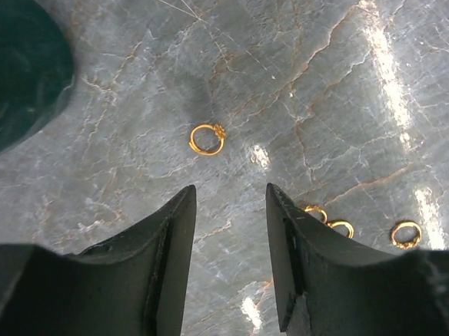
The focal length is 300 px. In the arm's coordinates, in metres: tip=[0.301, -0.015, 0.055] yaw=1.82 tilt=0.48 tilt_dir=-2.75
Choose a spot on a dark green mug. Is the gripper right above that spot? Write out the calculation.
Dark green mug: at (14, 67)
Where the gripper would land: (236, 153)
Gap right in the picture ~ -0.090 m
Gap up in the picture ~ 0.060 m
Picture right, in the arm's axes = (cos(yaw), sin(yaw)) = (cos(1.82), sin(1.82)) = (-0.247, 0.969)
Picture up, in the arm's axes = (-sin(yaw), cos(yaw)) = (-0.969, -0.247)
Move = gap right * picture right + gap up * picture up = -0.090 * (-0.247, 0.969) + 0.060 * (-0.969, -0.247) = (-0.036, -0.102) m
Goal = tip + move = (0.301, -0.015) + (-0.036, -0.102) = (0.265, -0.117) m
Distance to move = sqrt((-0.036)**2 + (-0.102)**2) = 0.108 m
Lined up (within 0.02 m)? 0.108 >= 0.02, so no
